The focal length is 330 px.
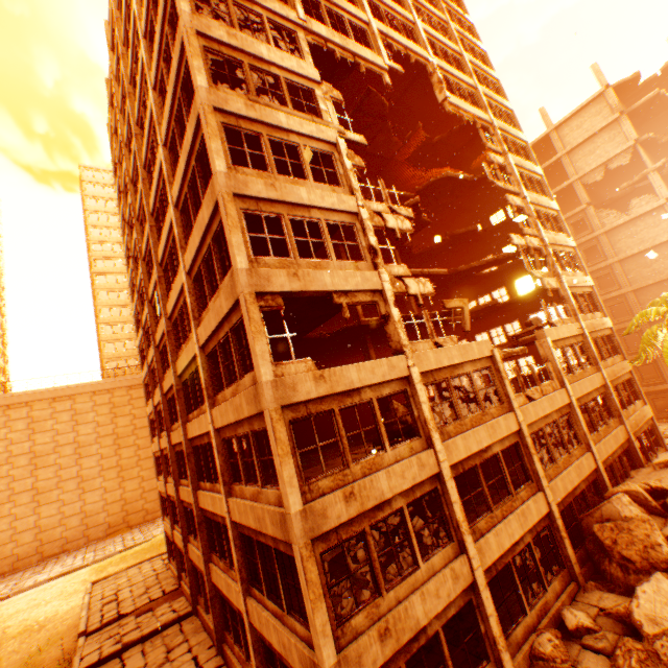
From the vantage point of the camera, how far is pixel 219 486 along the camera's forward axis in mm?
12438

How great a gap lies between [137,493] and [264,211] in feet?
151

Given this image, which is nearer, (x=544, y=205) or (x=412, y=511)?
(x=412, y=511)

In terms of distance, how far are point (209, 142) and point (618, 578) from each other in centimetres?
1926

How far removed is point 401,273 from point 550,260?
45.0 feet

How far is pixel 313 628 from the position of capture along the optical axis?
23.0 feet

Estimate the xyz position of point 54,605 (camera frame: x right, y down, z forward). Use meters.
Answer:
(-20.14, 19.61, 24.09)

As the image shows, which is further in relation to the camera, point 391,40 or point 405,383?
point 391,40

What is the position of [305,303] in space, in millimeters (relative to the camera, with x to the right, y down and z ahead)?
(-986, -1057, 11469)

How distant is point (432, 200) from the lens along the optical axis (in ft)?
80.7

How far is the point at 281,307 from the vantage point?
920 cm

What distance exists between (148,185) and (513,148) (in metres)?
24.3

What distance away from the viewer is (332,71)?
650 inches

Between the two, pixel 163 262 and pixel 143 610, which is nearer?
pixel 163 262

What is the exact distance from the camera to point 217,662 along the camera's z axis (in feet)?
43.7

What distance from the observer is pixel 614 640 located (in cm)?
952

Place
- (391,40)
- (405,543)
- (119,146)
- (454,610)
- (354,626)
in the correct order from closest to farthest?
(354,626), (454,610), (405,543), (391,40), (119,146)

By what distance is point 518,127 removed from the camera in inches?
1021

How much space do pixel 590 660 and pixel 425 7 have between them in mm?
34406

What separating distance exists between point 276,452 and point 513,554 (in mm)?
8947

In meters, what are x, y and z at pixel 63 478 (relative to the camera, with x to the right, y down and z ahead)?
(-31.47, 16.80, 38.81)

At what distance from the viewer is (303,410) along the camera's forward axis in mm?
8477

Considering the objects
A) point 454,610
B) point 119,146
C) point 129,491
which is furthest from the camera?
point 129,491
